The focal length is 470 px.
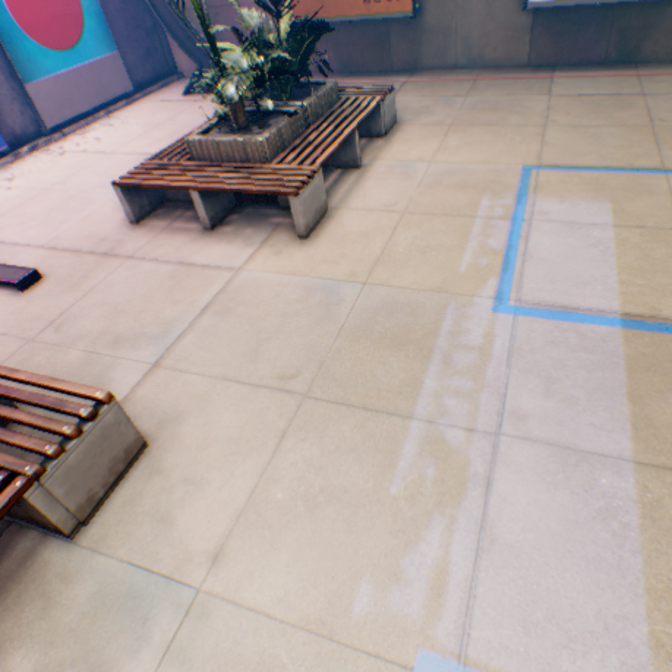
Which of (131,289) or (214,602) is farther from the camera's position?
(131,289)

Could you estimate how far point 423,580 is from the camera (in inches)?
104

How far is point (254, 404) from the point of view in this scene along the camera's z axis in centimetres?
379

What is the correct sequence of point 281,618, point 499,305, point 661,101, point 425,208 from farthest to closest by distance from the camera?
point 661,101 → point 425,208 → point 499,305 → point 281,618

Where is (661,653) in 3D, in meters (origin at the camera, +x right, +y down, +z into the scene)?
(1.57, 1.53, 2.21)

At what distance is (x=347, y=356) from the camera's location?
13.2ft

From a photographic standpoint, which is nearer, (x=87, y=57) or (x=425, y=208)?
(x=425, y=208)

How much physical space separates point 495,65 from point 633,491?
390 inches

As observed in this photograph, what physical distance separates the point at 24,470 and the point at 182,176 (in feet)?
13.8

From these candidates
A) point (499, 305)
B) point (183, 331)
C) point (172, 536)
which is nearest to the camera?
point (172, 536)

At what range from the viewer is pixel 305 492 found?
3.15 m

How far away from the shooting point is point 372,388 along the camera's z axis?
3720mm

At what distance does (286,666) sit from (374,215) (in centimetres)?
466

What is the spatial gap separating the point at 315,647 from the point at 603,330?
3162 millimetres

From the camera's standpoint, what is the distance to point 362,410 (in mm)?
3577

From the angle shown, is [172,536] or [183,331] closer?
[172,536]

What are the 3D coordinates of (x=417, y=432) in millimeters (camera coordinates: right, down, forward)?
(597, 692, 3352)

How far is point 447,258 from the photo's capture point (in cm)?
488

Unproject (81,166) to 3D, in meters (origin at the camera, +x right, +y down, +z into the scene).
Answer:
(-4.52, -3.04, 8.59)

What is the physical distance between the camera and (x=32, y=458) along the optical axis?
12.3ft

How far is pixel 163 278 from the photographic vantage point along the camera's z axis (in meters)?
5.38

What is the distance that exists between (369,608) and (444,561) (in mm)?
488

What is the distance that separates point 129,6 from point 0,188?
593 cm
